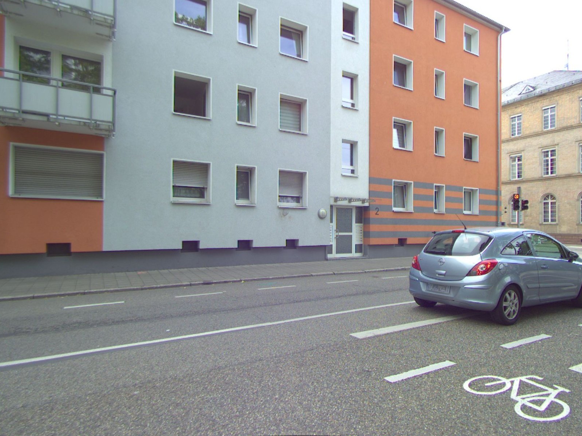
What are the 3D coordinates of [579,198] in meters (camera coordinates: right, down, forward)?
(25.47, -1.68, 30.74)

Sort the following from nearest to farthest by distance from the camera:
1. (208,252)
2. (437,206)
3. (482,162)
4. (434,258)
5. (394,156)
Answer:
(434,258) < (208,252) < (394,156) < (437,206) < (482,162)

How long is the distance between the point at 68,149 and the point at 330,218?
30.7 feet

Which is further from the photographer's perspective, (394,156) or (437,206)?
(437,206)

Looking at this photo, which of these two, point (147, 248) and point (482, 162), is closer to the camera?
point (147, 248)

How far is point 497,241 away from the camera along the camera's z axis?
5496mm

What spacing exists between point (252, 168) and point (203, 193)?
1.93m

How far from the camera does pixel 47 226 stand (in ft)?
32.6

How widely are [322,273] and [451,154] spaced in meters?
11.2

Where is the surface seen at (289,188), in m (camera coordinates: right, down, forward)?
(-0.03, -1.09, 13.89)

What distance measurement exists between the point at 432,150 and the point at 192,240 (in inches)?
483

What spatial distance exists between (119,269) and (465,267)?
9580 mm

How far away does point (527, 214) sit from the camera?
112 ft

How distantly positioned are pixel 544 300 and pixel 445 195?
11.9 m

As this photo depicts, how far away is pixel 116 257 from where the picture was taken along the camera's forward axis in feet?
35.8

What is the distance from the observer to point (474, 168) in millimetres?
18993

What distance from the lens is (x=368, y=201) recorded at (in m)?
15.4

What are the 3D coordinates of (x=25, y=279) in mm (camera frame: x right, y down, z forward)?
(-6628, 1483, 9182)

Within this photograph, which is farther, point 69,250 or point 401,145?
point 401,145

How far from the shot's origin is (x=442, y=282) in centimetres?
551

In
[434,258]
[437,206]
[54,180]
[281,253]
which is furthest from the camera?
[437,206]

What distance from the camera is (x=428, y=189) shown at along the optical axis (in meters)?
17.3

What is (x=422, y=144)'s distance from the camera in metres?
17.1
